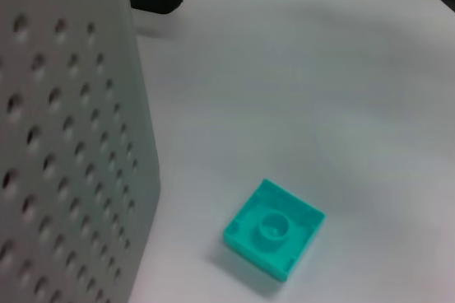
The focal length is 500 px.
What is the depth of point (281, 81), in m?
0.266
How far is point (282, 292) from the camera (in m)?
0.203
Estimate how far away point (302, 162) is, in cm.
23.8
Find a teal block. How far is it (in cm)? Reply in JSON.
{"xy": [275, 226], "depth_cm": 21.1}
